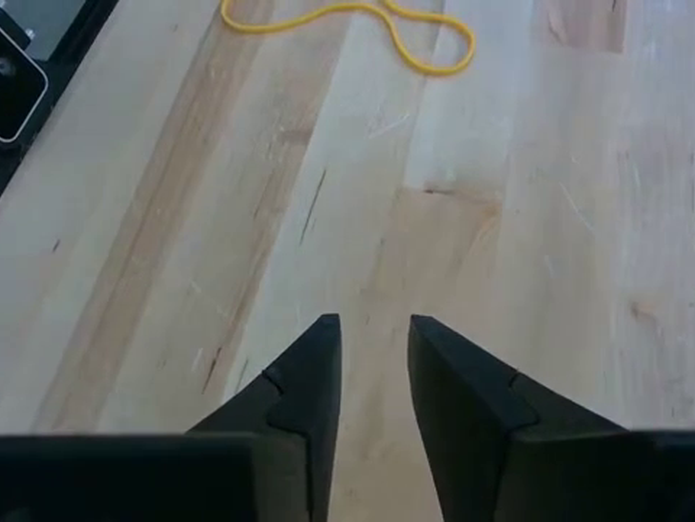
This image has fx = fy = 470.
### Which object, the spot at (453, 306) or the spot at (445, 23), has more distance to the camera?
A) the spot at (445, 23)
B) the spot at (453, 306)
A

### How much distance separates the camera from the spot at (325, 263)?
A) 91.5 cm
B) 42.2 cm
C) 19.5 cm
C

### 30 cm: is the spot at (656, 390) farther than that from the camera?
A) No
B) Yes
A

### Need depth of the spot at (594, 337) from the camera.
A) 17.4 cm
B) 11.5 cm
A

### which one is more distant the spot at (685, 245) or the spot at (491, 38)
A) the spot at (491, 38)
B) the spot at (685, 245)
A

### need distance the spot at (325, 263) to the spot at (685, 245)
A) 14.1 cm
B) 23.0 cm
A

